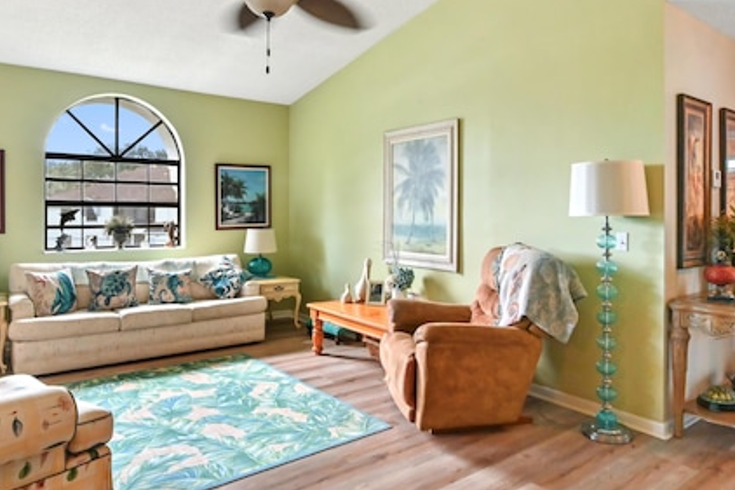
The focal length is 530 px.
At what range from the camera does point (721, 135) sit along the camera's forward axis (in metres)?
3.45

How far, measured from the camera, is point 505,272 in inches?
139

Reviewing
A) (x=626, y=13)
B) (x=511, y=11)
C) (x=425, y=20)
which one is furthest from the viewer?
(x=425, y=20)

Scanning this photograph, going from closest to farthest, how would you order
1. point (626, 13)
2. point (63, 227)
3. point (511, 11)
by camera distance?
point (626, 13)
point (511, 11)
point (63, 227)

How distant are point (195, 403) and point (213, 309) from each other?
145 cm

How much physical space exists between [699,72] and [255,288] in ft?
14.1

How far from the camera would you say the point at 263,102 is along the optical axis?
6.38 metres

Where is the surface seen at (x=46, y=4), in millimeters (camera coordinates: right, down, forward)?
(-2378, -1790, 3922)

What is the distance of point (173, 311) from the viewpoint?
491cm

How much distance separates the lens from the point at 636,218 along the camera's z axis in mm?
3192

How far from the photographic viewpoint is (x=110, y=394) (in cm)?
397

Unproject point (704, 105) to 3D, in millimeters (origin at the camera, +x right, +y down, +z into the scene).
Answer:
(2163, -897, 3276)

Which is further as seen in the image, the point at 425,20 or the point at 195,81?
the point at 195,81

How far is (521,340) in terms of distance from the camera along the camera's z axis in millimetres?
3217

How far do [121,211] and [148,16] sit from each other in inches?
88.9

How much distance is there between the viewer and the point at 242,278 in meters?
5.67

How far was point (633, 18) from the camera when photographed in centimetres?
312

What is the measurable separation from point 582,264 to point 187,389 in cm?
296

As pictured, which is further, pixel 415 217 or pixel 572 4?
pixel 415 217

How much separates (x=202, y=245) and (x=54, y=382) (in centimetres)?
216

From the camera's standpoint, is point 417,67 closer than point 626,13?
No

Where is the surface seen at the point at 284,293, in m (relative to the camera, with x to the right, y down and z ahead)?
(-0.90, 0.52, 5.91)

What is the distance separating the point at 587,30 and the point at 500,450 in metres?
2.66
